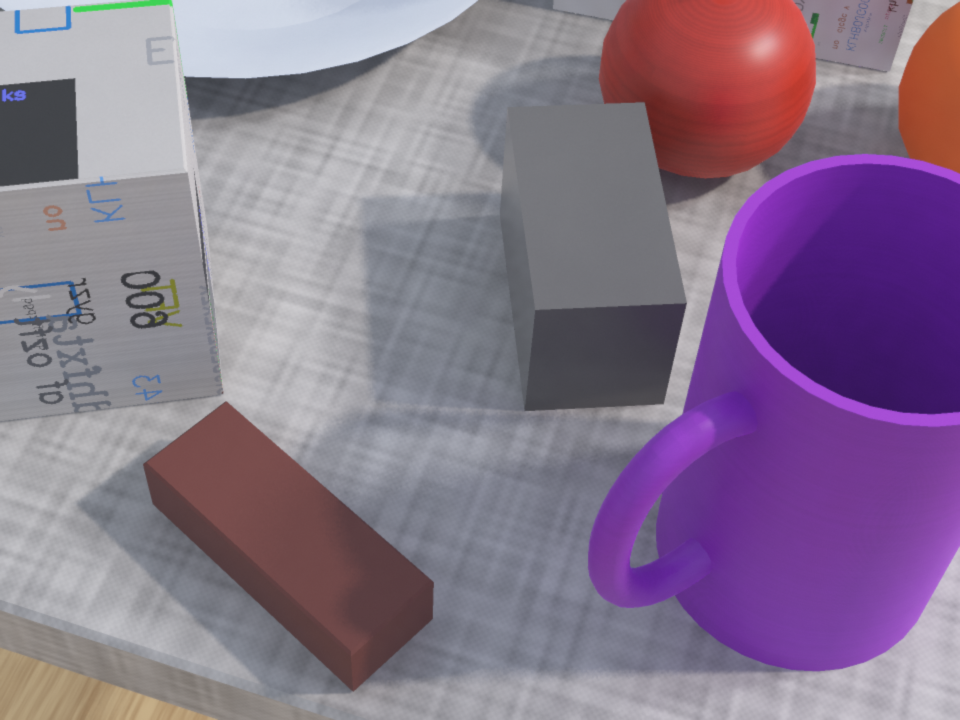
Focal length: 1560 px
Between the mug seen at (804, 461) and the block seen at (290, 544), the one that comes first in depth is the mug.
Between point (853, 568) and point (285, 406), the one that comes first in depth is point (853, 568).
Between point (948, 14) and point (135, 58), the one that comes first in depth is point (135, 58).
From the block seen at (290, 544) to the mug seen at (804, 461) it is 137 millimeters.
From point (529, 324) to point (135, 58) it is 126 millimeters.
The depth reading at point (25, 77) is 396 millimeters.
